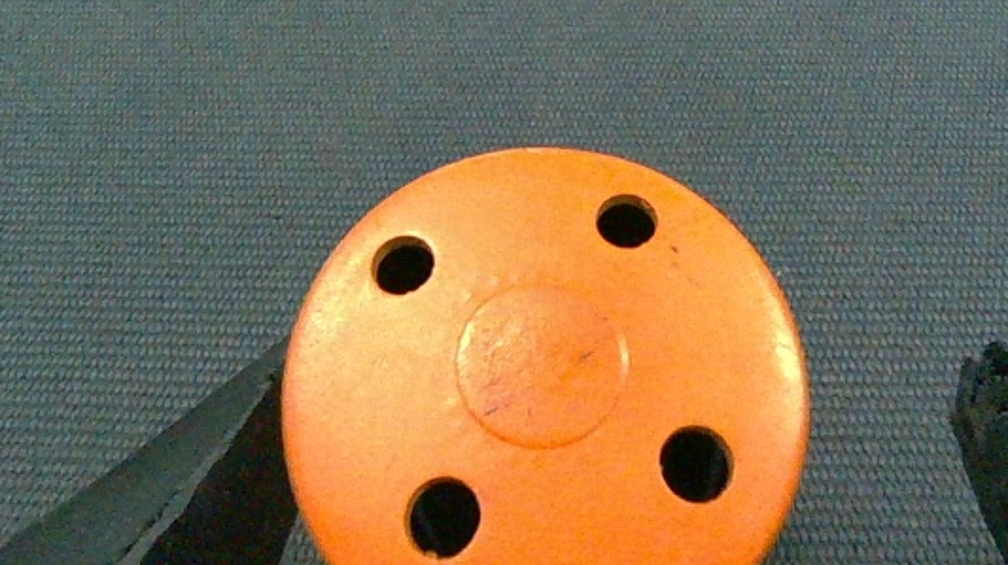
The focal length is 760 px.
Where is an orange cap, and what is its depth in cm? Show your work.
Position in the image: (545, 386)
Opposite edges: (284, 378), (806, 378)
Span in pixels = 806 − 284 = 522 px
True span ≈ 4.9 cm
Distance from the camera = focal length × true span ÷ span in pixels = 760 × 4.9 ÷ 522 = 7.1 cm
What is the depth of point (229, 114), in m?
0.18
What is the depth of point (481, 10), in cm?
19.8
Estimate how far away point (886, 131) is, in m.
0.17
